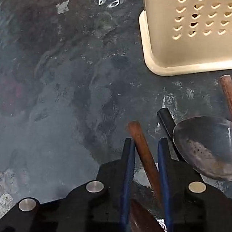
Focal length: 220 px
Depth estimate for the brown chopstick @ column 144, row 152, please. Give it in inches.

roughly 4.8 in

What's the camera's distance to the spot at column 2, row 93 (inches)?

roughly 6.4 in

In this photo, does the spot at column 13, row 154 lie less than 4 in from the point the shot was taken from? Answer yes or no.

no

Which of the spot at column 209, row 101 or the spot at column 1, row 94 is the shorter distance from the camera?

the spot at column 209, row 101

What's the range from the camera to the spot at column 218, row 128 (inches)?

roughly 4.9 in

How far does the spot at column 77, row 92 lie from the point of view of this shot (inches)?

roughly 6.0 in

